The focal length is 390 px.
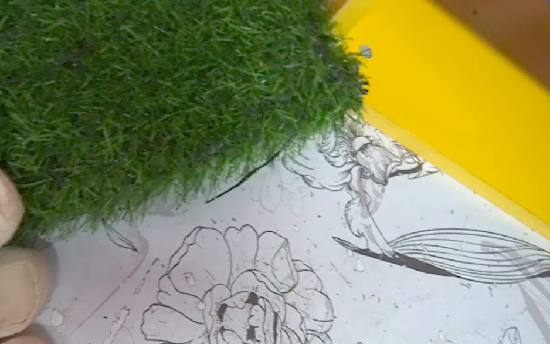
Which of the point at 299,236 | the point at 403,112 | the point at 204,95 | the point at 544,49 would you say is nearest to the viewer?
the point at 204,95

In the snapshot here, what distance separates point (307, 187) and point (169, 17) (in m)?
0.119

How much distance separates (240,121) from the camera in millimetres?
201

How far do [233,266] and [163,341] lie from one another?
0.173 ft

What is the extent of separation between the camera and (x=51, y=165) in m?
0.155

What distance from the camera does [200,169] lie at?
194mm

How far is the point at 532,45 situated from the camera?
0.389 metres

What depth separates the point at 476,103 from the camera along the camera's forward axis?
333 mm

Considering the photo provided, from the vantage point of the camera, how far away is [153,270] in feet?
0.621

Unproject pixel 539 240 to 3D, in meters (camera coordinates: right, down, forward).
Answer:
(0.199, 0.053, 0.339)

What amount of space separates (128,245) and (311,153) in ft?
0.419

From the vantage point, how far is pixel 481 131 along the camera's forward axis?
1.071ft

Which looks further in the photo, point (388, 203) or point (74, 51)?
point (388, 203)

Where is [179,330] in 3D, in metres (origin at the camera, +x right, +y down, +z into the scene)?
(-0.049, 0.075, 0.186)

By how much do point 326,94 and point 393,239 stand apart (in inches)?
4.22

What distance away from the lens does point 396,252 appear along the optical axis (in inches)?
10.57

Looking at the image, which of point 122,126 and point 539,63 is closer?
point 122,126
